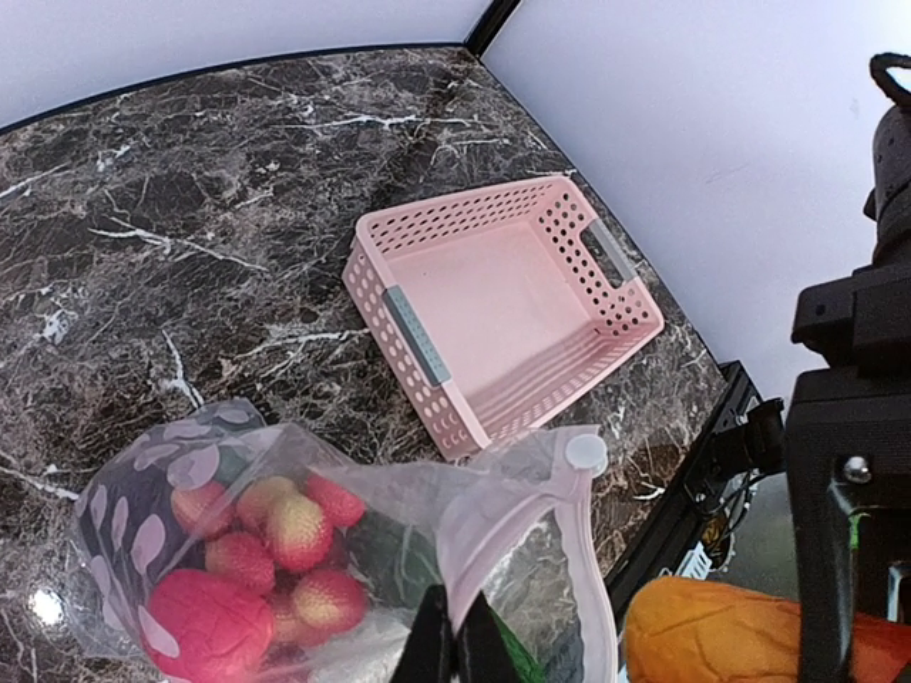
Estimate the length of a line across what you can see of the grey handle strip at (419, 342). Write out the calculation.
Physical size ≈ 7.9 cm
Opposite edges: (388, 288), (442, 382)
Size in the image = √((442 - 388)² + (382 - 288)²) = 108 px
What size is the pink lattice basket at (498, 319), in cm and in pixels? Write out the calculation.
Physical size ≈ 21.3 cm
Opposite edges: (441, 196), (565, 407)
Size in the image = √((565 - 441)² + (407 - 196)²) = 245 px
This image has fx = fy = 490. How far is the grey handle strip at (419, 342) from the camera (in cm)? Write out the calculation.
Distance from the camera = focal length × physical size / size in the image = 490 × 7.9 / 108 = 35.8 cm
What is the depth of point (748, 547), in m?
0.549
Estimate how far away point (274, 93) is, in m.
0.498
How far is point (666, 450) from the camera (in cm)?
54.7
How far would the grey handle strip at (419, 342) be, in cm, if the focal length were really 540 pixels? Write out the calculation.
Distance from the camera = focal length × physical size / size in the image = 540 × 7.9 / 108 = 39.5 cm
